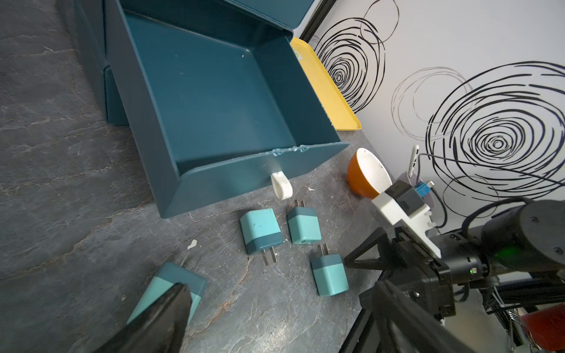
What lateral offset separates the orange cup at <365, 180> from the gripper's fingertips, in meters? 0.171 m right
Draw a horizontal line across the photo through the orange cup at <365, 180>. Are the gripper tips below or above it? below
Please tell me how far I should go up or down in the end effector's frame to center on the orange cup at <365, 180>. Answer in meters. 0.094 m down
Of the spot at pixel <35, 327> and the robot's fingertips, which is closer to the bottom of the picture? the spot at pixel <35, 327>
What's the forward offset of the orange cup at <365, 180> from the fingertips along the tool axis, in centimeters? 28.7 cm
